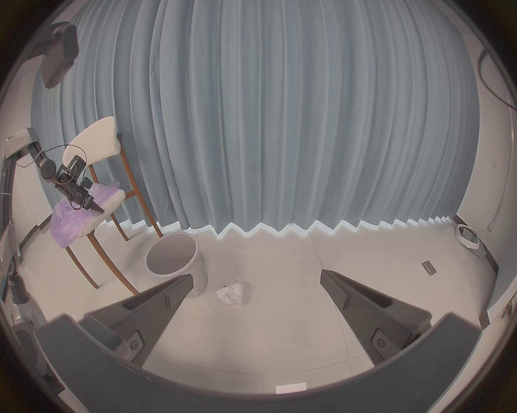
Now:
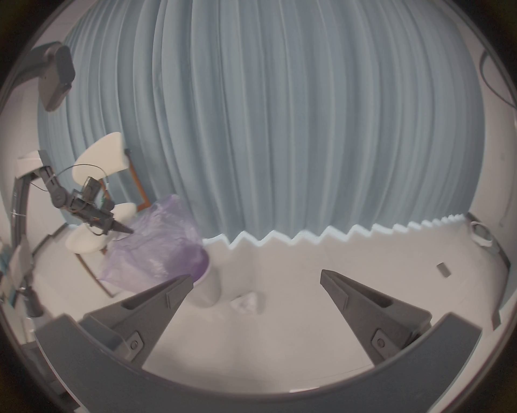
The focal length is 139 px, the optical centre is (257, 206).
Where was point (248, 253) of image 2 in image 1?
[236, 243]
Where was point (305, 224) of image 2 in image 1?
[293, 217]
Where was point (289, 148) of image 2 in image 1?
[280, 140]
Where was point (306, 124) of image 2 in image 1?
[298, 118]
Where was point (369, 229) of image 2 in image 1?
[356, 225]
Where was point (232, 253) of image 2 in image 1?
[220, 243]
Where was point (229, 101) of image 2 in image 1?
[224, 91]
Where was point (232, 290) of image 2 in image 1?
[218, 280]
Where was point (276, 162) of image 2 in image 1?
[267, 154]
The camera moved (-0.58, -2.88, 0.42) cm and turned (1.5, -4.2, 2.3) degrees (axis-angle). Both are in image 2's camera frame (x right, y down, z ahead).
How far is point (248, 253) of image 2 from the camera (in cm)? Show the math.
Match in image 1: (236, 243)
Lens distortion: small
Corrected for the turn = (236, 243) rotated by (-1.5, 4.2, -2.3) degrees = (248, 247)
Disparity in y = 247 - 253 = -6 px, too small to triangulate
Depth ≈ 79.4 cm
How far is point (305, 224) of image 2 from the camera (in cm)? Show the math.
Match in image 1: (293, 217)
Lens distortion: small
Corrected for the turn = (293, 217) rotated by (-1.5, 4.2, -2.3) degrees = (305, 219)
Disparity in y = 219 - 224 = -5 px, too small to triangulate
Depth ≈ 85.3 cm
